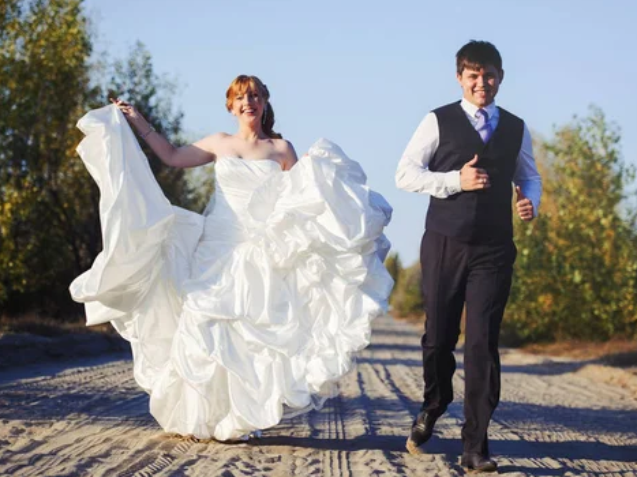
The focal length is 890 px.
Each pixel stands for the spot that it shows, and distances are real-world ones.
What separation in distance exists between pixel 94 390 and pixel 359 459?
475cm

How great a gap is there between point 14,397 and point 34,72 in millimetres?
14312

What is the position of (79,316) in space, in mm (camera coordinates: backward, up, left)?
(-23606, -2076, 6316)

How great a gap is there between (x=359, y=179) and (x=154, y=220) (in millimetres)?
1504

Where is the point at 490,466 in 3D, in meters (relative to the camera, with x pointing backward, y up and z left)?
(-5.58, -1.43, -1.07)

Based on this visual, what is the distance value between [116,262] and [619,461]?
3.83m

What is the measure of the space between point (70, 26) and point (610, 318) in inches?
617

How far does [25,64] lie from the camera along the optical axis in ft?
68.9

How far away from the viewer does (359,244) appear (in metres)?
6.19

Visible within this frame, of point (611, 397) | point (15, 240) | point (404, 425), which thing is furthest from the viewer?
point (15, 240)

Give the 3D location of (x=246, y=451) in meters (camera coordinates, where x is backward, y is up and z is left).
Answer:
(-6.09, -1.46, 0.49)

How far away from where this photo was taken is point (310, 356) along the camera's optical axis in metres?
6.09

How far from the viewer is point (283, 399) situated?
5.99 metres

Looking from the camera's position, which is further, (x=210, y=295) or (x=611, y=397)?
(x=611, y=397)

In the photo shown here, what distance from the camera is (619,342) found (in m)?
22.7

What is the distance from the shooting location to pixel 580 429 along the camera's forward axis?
8373 millimetres

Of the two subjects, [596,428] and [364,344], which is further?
[596,428]

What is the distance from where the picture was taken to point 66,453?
18.6 feet

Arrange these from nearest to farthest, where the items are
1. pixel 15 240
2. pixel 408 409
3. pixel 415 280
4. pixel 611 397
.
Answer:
pixel 408 409 < pixel 611 397 < pixel 15 240 < pixel 415 280

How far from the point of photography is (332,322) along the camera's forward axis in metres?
6.18

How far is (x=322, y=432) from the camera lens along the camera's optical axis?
7241mm

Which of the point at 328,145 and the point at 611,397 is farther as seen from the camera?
the point at 611,397

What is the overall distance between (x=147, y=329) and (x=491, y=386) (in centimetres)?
247
